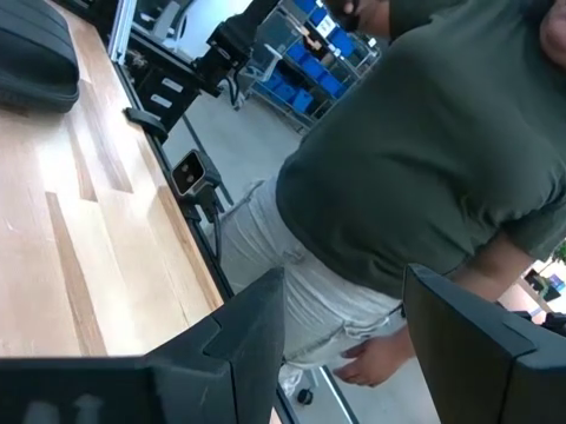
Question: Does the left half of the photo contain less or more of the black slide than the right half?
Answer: More.

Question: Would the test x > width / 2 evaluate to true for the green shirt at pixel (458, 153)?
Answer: Yes.

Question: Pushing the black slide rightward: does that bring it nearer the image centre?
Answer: Yes.

